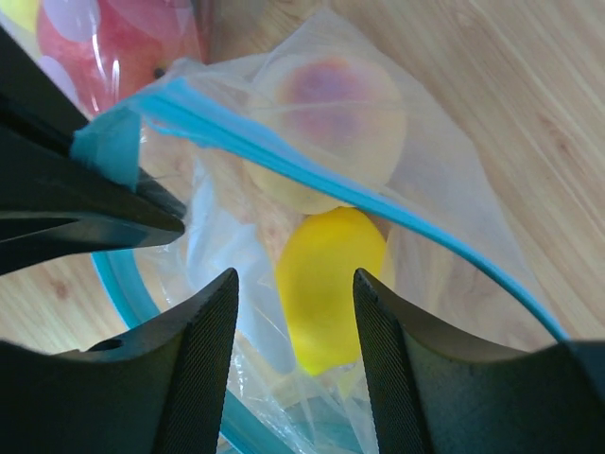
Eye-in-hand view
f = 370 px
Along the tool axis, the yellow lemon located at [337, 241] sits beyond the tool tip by 0.034m.
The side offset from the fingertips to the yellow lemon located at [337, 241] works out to 0.021m right.
